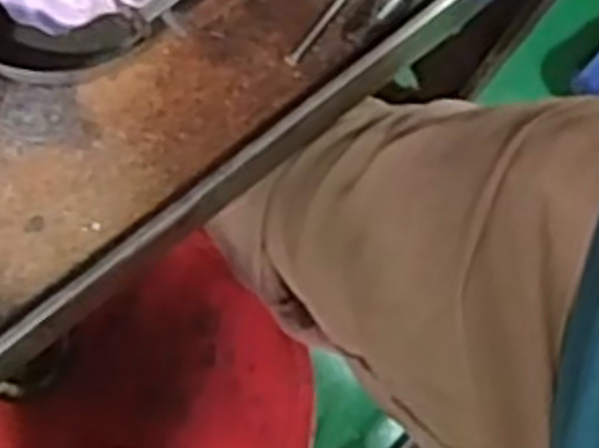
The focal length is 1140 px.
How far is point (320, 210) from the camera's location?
62.4cm

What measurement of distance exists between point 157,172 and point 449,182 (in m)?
0.143

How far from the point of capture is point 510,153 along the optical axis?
1.703 feet

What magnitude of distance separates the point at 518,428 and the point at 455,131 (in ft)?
0.539

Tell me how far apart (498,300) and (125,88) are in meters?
0.217

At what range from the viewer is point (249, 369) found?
861 millimetres

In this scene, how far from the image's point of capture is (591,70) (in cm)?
127.9

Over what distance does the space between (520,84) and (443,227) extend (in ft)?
2.745

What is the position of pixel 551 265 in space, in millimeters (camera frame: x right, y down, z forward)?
(100, 16, 476)

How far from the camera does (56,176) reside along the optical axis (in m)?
0.562

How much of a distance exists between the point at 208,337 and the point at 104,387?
0.088 metres

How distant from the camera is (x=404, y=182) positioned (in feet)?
1.843

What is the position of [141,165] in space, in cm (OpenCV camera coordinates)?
(-7.9, -2.9, 56.7)

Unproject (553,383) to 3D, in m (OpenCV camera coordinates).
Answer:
(0.096, 0.060, 0.455)

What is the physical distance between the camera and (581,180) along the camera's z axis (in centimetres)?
48.2

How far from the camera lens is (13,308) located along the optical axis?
1.802 ft

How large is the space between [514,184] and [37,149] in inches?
9.11

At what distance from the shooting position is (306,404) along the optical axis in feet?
2.796
